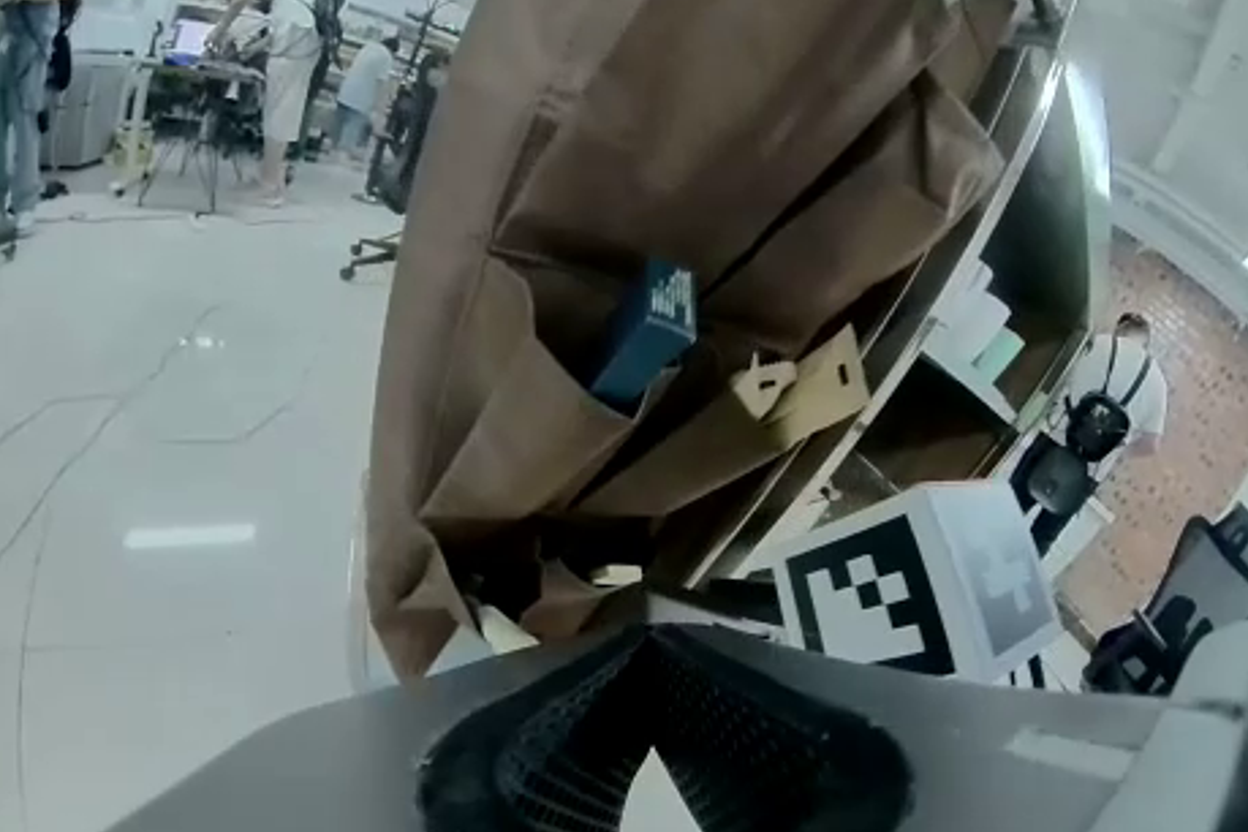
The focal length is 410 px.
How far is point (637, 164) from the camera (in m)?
0.14
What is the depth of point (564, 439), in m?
0.18
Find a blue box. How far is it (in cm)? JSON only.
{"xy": [643, 333], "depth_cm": 13.1}
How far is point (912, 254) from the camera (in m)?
0.20
